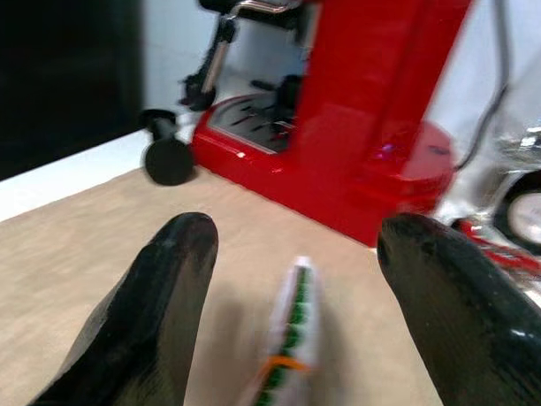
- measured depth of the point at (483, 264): 6.8 centimeters
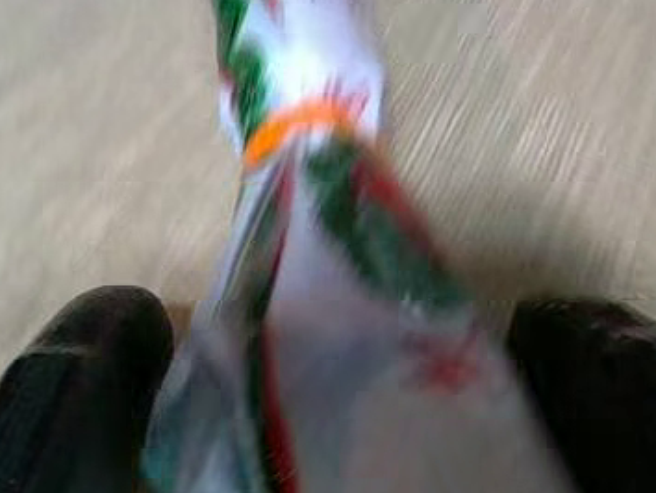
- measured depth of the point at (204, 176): 14.1 centimeters
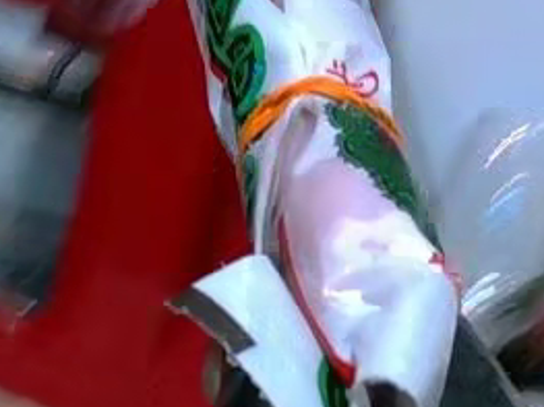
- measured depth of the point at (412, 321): 6.7 centimeters
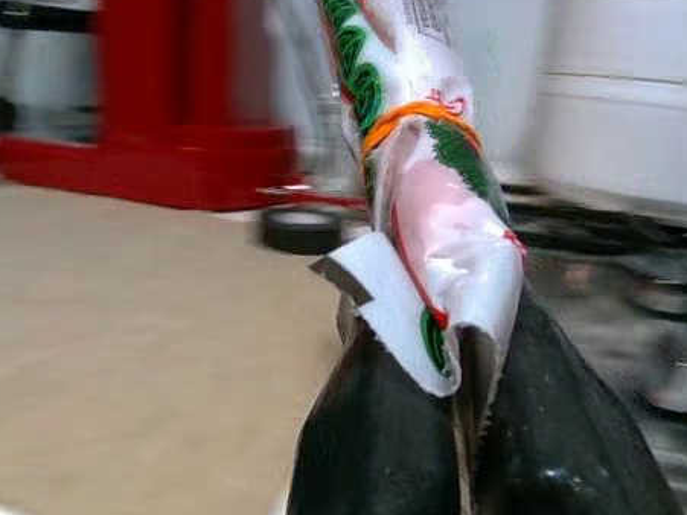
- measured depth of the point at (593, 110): 42.6 centimeters
